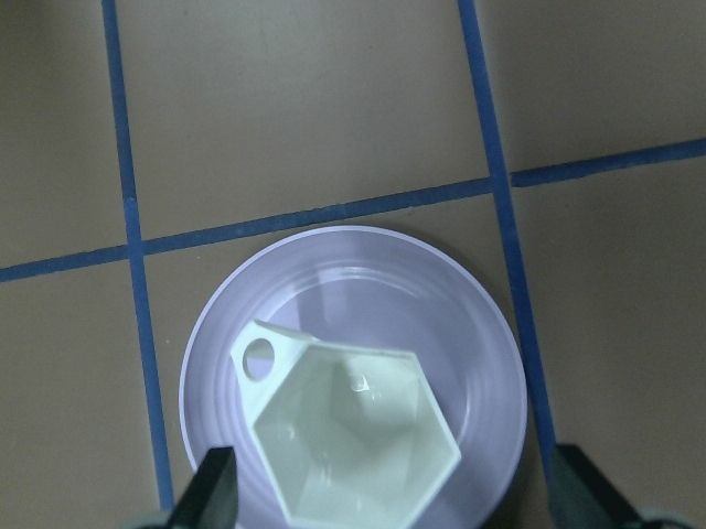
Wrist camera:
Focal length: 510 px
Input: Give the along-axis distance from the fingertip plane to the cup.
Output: 139 millimeters
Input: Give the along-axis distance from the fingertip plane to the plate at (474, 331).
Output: 138 millimeters
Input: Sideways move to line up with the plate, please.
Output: right: 57 millimeters
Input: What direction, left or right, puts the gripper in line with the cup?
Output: left
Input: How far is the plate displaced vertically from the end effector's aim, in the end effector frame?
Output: up: 5 millimeters
